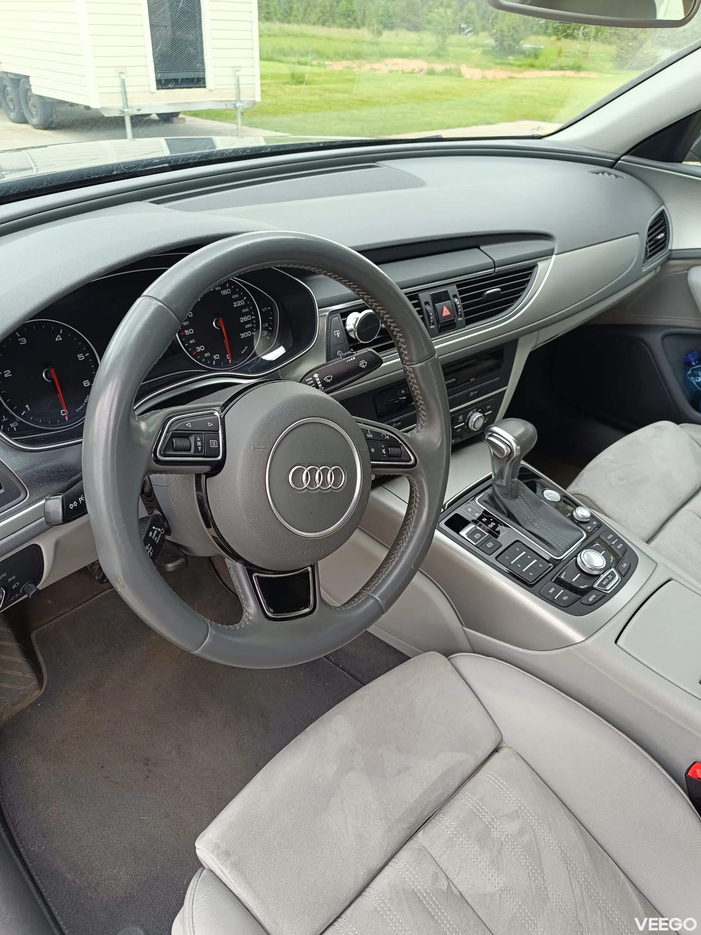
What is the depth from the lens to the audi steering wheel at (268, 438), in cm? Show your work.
Edge pixels: (265, 231), (265, 668)
True span parallel to the image plane ≈ 39.6 cm
Span in the image = 668 - 231 = 437 px
Focal length ≈ 650 px
Distance from the camera = focal length · true span / span in the image = 650 · 39.6 / 437 = 58.9 cm
